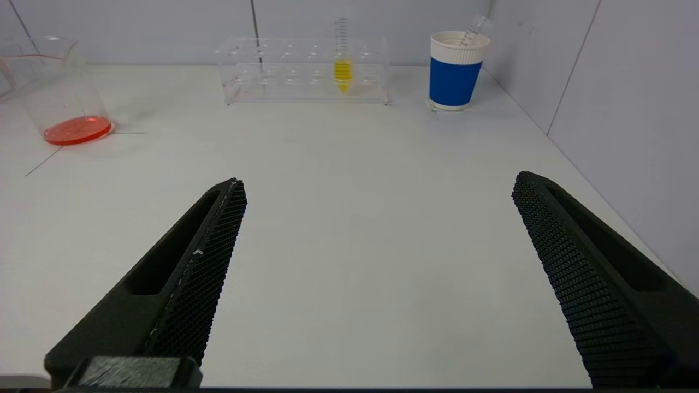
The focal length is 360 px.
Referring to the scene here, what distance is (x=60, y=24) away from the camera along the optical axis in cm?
61.0

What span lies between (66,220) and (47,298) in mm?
92

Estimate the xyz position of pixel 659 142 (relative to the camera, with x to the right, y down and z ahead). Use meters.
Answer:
(0.252, -0.048, 0.289)

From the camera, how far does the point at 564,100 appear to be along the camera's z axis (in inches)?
16.33

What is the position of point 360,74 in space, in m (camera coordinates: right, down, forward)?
(0.011, -0.183, 0.513)

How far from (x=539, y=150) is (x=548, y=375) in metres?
0.29

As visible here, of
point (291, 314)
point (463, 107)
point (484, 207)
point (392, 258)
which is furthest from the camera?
point (463, 107)

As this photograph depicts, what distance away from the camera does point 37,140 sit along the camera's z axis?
0.43m

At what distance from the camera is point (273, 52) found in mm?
622

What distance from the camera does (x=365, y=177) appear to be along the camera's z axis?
37.6cm

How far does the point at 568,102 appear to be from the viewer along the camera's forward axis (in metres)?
0.41

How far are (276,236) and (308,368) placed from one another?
0.12 m

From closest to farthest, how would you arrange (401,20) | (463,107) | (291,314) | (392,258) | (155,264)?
(155,264)
(291,314)
(392,258)
(463,107)
(401,20)

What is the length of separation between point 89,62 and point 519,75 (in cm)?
74.5

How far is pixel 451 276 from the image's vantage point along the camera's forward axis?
273mm

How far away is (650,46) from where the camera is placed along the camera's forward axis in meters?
0.30

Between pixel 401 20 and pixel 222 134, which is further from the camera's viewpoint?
pixel 401 20

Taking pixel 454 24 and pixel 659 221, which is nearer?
pixel 659 221

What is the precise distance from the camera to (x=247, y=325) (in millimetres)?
238

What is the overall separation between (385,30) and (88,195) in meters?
0.51

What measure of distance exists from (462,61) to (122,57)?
600 mm

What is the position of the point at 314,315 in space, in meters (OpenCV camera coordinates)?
(-0.026, 0.079, 0.245)

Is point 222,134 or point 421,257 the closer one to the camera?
point 421,257
